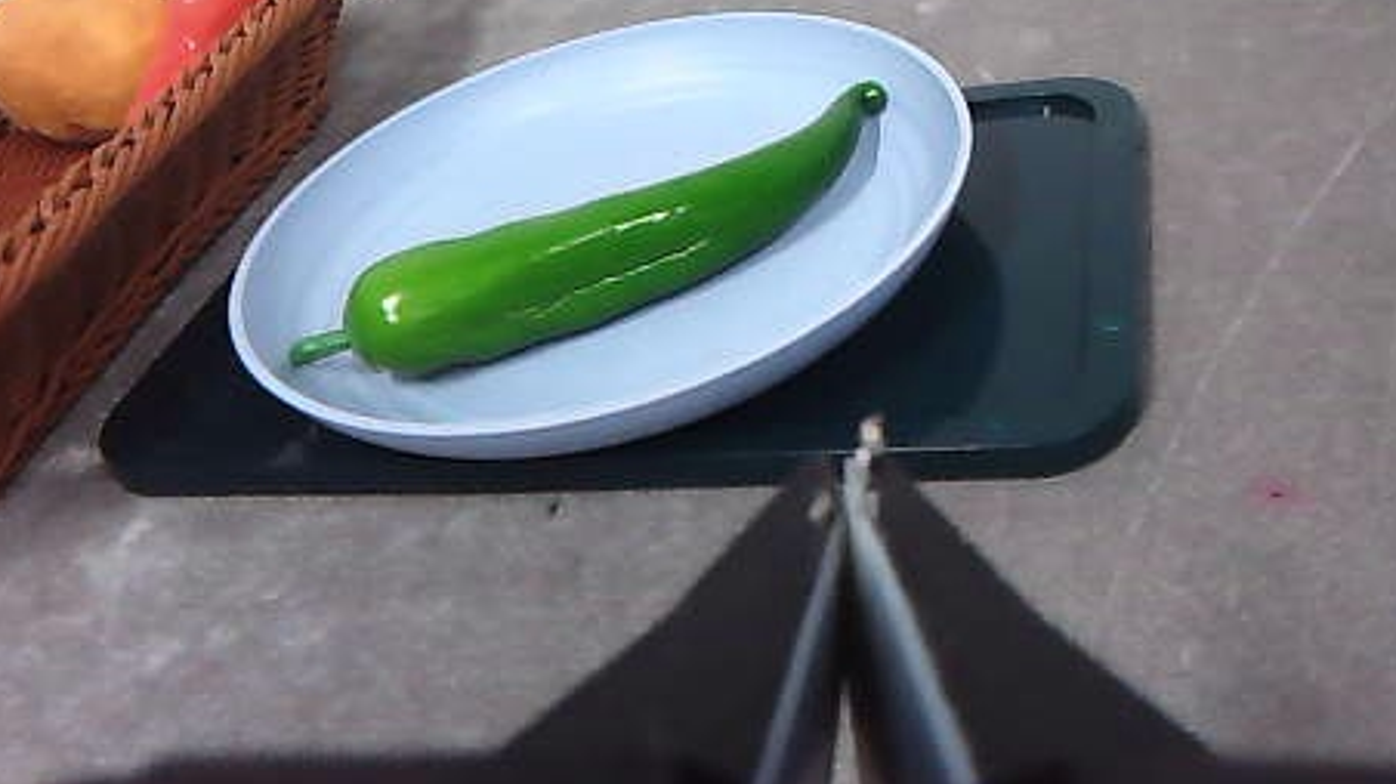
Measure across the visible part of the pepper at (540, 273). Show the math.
True size: about 15.1 cm
Edge pixels: (298, 363), (846, 161)
Size in pixels = sqrt((846 - 298)^2 + (363 - 161)^2) = 584 px
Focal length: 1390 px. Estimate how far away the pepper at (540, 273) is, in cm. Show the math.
Depth = focal length * true size / size in pixels = 1390 * 15.1 / 584 = 35.9 cm
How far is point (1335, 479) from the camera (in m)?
0.280
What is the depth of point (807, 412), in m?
0.320
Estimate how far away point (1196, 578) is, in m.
0.266
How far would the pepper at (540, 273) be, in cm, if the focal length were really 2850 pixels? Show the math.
Depth = focal length * true size / size in pixels = 2850 * 15.1 / 584 = 73.7 cm
